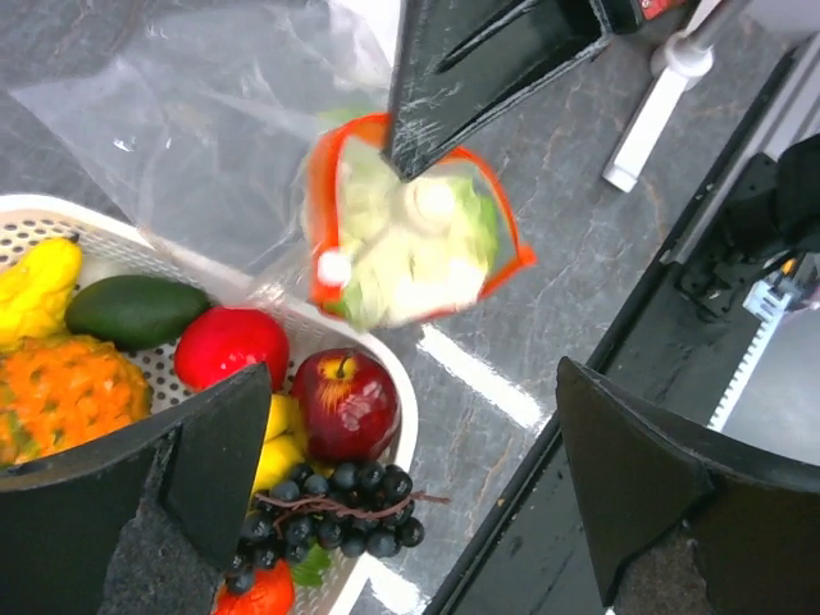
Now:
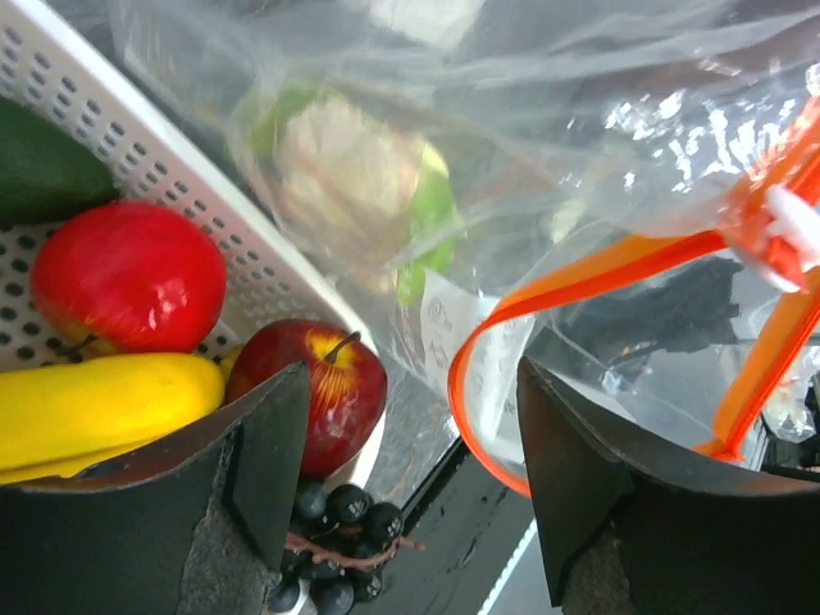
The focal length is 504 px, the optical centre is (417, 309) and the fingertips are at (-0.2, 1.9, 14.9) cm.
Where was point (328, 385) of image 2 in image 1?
[328, 393]
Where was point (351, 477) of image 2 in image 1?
[396, 456]
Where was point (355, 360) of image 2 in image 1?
[355, 371]
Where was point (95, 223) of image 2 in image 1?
[194, 329]
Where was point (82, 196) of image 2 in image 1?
[189, 316]
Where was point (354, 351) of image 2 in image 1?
[354, 365]
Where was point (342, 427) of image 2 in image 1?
[357, 421]
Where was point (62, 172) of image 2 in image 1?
[175, 306]
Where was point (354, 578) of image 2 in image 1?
[390, 528]
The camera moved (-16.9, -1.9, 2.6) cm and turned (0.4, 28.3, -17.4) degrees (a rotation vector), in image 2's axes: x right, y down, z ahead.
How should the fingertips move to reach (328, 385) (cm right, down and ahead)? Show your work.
In image 1: (328, 393)
Lens distortion: small
Without the rotation = (328, 393) rotated by (-0.4, -28.3, 17.4) degrees = (-8, 336)
Shift in x = -8 - 328 = -336 px
Pixels from centre = -8 - 417 = -425 px
Depth = (focal length · move right - pixels from centre · move ahead) / shift = (504 · (-16.9) - (-425) · 2.6) / (-336) = (-8517.6 - (-1105)) / (-336) = -7412.6 / (-336) = 22.1 cm
Right of the camera = (x - centre x) · depth / focal length = (328 - 417) · 22.1 / 504 = -3.9 cm
Down from the camera = (y - centre y) · depth / focal length = (385 - 309) · 22.1 / 504 = 3.3 cm
Offset = (right, down, depth) - fingertips = (-3.9, 3.3, 22.1) - (-0.2, 1.9, 14.9) = (-3.7, 1.4, 7.2) cm
If I closed now, would that point be between the fingertips? no
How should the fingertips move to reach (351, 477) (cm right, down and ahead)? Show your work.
In image 1: (396, 456)
Lens distortion: small
Without the rotation = (396, 456) rotated by (-0.4, -28.3, 17.4) degrees = (65, 429)
Shift in x = 65 - 351 = -286 px
Pixels from centre = 65 - 417 = -352 px
Depth = (focal length · move right - pixels from centre · move ahead) / shift = (504 · (-16.9) - (-352) · 2.6) / (-286) = (-8517.6 - (-915.2)) / (-286) = -7602.4 / (-286) = 26.6 cm
Right of the camera = (x - centre x) · depth / focal length = (351 - 417) · 26.6 / 504 = -3.5 cm
Down from the camera = (y - centre y) · depth / focal length = (477 - 309) · 26.6 / 504 = 8.9 cm
Offset = (right, down, depth) - fingertips = (-3.5, 8.9, 26.6) - (-0.2, 1.9, 14.9) = (-3.3, 7.0, 11.7) cm
If I closed now, would that point be between the fingertips? no
